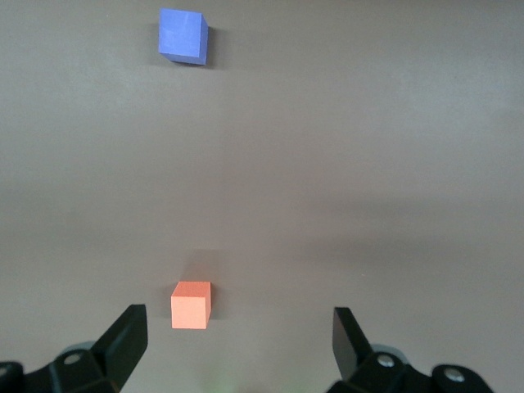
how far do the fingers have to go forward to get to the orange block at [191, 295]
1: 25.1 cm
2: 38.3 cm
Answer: 2
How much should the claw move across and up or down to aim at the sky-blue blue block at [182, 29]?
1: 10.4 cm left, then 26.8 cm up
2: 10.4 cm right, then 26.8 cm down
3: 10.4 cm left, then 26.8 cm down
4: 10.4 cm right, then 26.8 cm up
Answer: 1
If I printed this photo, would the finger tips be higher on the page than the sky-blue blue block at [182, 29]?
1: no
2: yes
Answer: 1
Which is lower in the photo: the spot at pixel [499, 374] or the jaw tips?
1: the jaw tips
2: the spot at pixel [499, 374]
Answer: 2
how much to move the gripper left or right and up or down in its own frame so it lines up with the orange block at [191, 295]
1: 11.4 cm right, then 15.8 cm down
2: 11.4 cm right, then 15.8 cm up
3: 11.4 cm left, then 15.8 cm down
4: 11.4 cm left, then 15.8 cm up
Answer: 3
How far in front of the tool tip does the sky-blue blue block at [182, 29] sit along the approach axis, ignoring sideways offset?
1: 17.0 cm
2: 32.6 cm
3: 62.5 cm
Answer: 2
